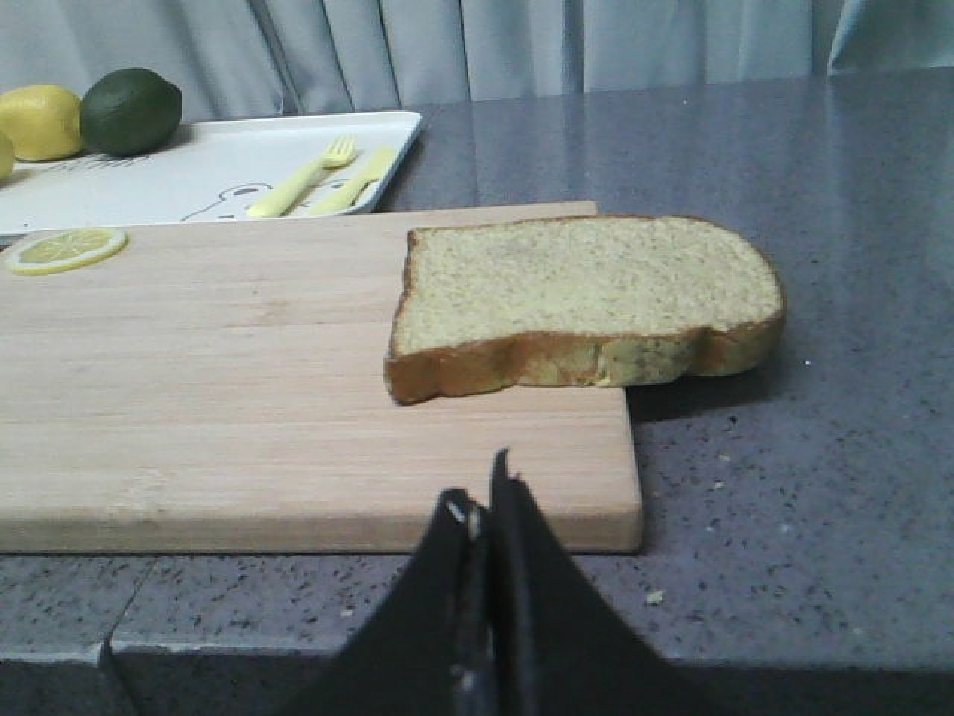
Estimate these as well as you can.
From the jaws, the bread near (574, 299) is off to the right as seen in the photo.
the light wooden cutting board near (197, 403) is the destination; in depth from the camera, the lemon slice near (81, 246) goes closer
To get to the spot where the light wooden cutting board near (197, 403) is, the dark brown crust near (528, 358) should go, by the camera's axes, 12cm left, 2cm down and 1cm forward.
Horizontally, the gripper falls on this side of the lemon slice near (81, 246) in the photo: right
the depth move for the lemon slice near (81, 246) to reach the bread near (574, 299), relative to the camera, is closer
